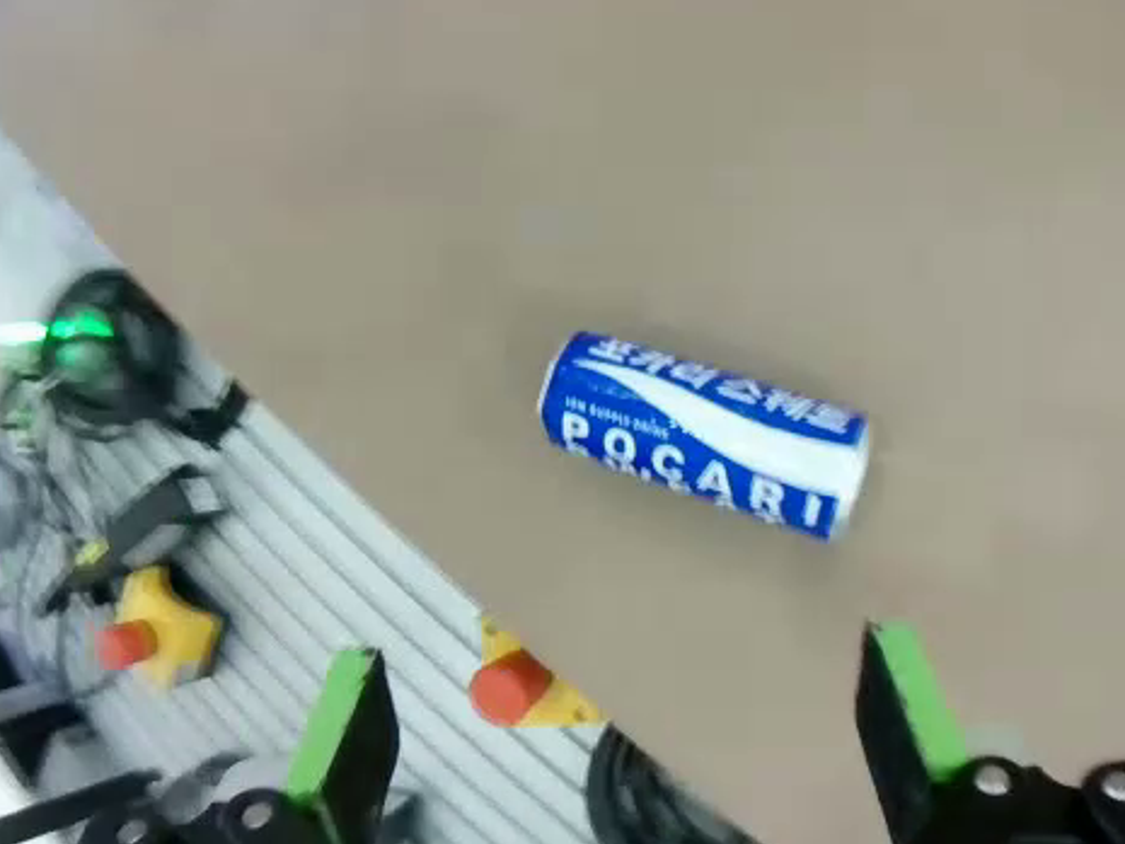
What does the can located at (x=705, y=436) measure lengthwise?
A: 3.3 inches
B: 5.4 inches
B: 5.4 inches
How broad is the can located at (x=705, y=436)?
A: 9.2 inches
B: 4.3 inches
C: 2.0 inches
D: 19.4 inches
C: 2.0 inches
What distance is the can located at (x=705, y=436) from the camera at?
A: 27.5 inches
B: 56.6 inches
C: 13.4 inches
C: 13.4 inches
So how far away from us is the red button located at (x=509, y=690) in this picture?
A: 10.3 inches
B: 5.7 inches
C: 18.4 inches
C: 18.4 inches
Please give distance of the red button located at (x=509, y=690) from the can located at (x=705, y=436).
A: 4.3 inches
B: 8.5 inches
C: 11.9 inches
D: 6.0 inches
B: 8.5 inches
